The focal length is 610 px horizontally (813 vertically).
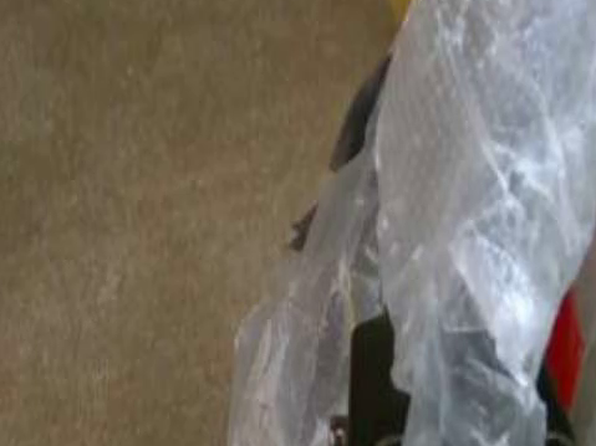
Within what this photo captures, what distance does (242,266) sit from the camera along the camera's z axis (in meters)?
0.601

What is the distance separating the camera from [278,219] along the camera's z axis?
0.635 m

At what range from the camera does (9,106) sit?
0.583 meters

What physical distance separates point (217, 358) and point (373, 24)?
0.405 m

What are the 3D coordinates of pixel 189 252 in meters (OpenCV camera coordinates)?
(-0.099, 0.023, 0.588)

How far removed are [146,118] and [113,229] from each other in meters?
0.098

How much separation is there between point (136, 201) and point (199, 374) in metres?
0.137

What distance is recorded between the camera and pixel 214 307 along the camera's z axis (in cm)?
57.5

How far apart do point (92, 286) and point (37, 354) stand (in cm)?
6.2

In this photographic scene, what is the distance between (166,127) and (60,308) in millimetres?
174

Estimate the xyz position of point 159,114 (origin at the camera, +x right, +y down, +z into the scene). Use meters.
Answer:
(-0.133, -0.078, 0.633)

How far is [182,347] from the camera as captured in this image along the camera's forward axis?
55.1 centimetres

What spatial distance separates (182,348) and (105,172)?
0.144 m

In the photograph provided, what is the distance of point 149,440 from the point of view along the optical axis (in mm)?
511

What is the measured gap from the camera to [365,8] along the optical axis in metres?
0.800

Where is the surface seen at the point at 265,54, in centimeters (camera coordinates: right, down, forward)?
(-3.3, -14.0, 71.0)

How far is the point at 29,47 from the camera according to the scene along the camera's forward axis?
61.2 centimetres

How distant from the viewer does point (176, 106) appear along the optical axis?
642 mm
